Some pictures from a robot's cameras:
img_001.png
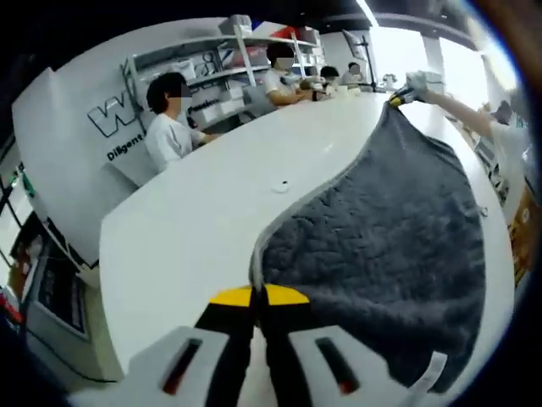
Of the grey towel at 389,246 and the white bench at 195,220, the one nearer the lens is the grey towel.
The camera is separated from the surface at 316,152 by 0.469m.
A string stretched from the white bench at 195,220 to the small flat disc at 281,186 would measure 0.200m.
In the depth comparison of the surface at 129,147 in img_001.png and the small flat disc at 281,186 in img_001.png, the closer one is the small flat disc at 281,186 in img_001.png.
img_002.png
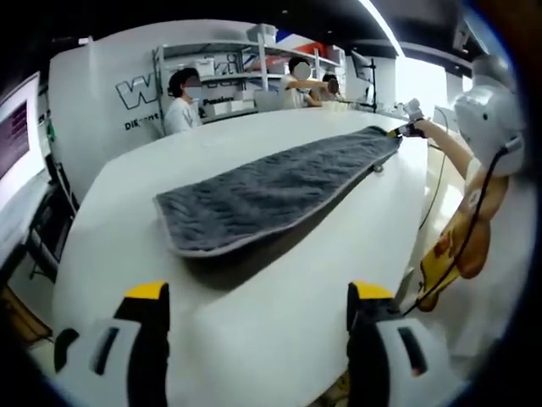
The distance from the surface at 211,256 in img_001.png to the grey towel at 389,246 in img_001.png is 0.271m.
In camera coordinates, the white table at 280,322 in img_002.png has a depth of 0.113m.
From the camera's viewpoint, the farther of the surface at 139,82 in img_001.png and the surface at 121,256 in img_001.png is the surface at 139,82 in img_001.png.
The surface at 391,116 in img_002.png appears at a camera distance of 2.473m.
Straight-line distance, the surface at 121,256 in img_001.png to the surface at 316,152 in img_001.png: 0.592m.
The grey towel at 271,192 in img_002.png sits 0.226m from the camera.
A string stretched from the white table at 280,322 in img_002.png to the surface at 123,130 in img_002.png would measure 2.745m.
